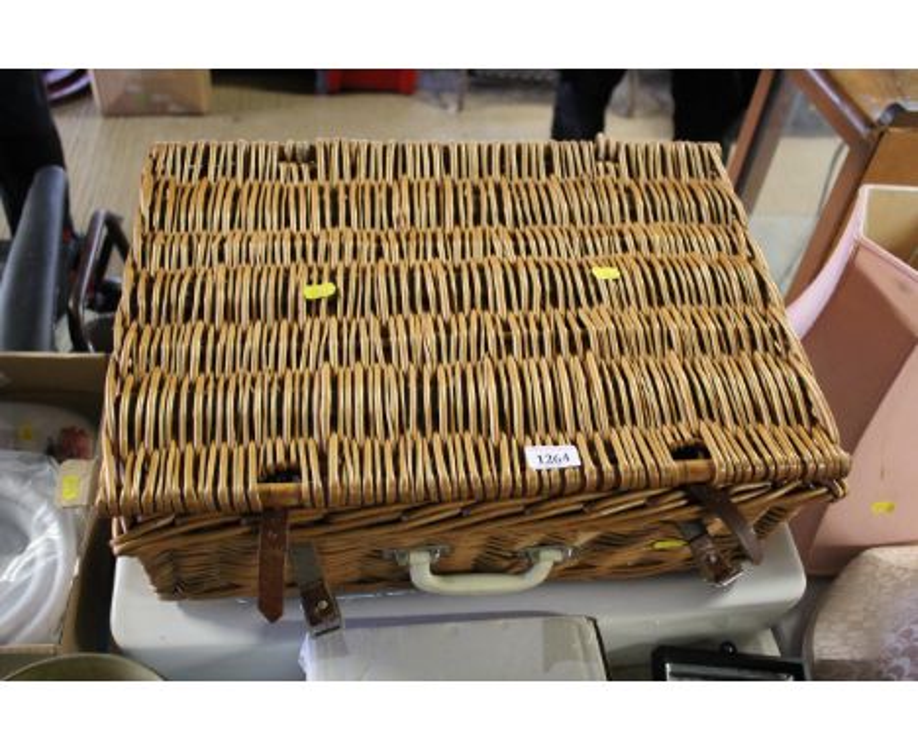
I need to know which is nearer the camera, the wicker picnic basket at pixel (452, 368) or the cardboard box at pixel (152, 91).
the wicker picnic basket
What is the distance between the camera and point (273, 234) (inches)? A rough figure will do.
36 inches
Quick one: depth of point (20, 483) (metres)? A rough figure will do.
1.09 metres
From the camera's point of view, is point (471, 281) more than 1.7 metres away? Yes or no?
no
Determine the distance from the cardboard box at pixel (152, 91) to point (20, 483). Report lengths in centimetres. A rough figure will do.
125 centimetres
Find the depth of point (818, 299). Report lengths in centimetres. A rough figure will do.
99 centimetres
